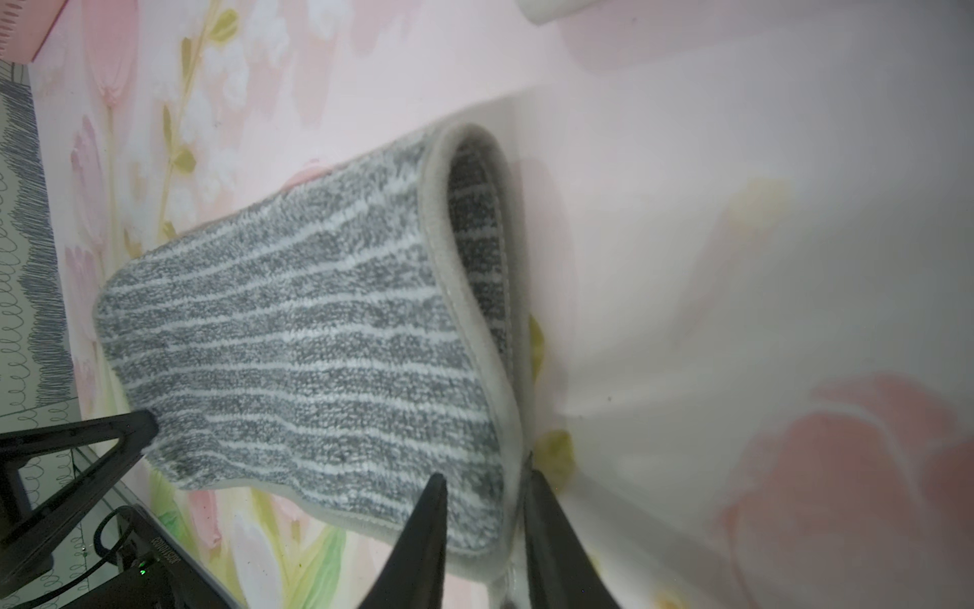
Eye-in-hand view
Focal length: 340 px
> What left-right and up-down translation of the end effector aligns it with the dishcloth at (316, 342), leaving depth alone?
left 6.4 cm; up 1.6 cm
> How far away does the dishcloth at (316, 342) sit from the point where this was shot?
about 12.9 cm
